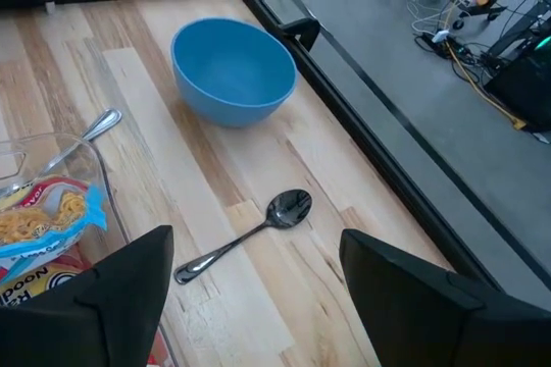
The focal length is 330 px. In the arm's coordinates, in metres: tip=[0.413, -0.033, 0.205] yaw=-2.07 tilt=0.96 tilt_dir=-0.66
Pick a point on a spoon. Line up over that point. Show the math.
Spoon: pixel (287, 210)
Going straight down, the gripper lands at: (185, 340)
Error right in the picture ≈ 0.098 m
Error up in the picture ≈ 0.130 m
Picture right, in the arm's axes = (cos(yaw), sin(yaw)) = (cos(-2.07), sin(-2.07)) = (-0.479, -0.878)
Picture up, in the arm's axes = (-sin(yaw), cos(yaw)) = (0.878, -0.479)
Move = error right · picture right + error up · picture up = 0.098 · (-0.479, -0.878) + 0.130 · (0.878, -0.479) = (0.067, -0.148) m
Target = tip + move = (0.413, -0.033) + (0.067, -0.148) = (0.480, -0.181) m
Length of the move = √(0.067² + (-0.148)²) = 0.162 m
Lined up before the move (within 0.02 m)? 0.162 ≥ 0.02, so no
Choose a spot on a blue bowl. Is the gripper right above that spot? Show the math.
Blue bowl: pixel (233, 62)
Going straight down, the gripper lands at: (185, 340)
Error right in the picture ≈ 0.034 m
Error up in the picture ≈ 0.339 m
Picture right, in the arm's axes = (cos(yaw), sin(yaw)) = (cos(-2.07), sin(-2.07)) = (-0.479, -0.878)
Picture up, in the arm's axes = (-sin(yaw), cos(yaw)) = (0.878, -0.479)
Move = error right · picture right + error up · picture up = 0.034 · (-0.479, -0.878) + 0.339 · (0.878, -0.479) = (0.281, -0.192) m
Target = tip + move = (0.413, -0.033) + (0.281, -0.192) = (0.694, -0.225) m
Length of the move = √(0.281² + (-0.192)²) = 0.340 m
Lined up (within 0.02 m)? 0.340 ≥ 0.02, so no
